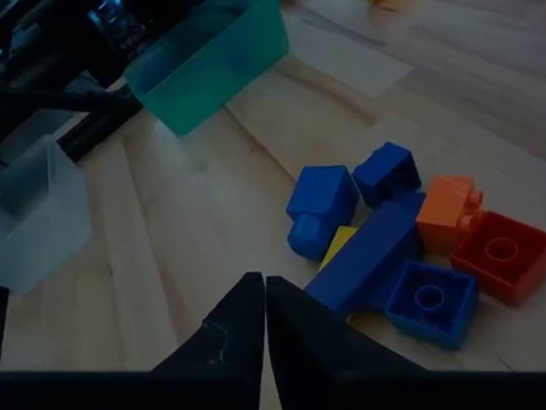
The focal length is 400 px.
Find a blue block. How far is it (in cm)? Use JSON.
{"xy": [433, 304], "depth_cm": 19.1}
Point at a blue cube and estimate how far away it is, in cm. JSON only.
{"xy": [325, 196], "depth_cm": 24.9}
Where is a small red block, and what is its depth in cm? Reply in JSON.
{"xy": [506, 253], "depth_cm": 18.3}
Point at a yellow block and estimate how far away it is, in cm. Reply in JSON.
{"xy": [345, 231], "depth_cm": 24.1}
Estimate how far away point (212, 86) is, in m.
0.43
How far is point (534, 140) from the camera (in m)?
0.23
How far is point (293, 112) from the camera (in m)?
0.37
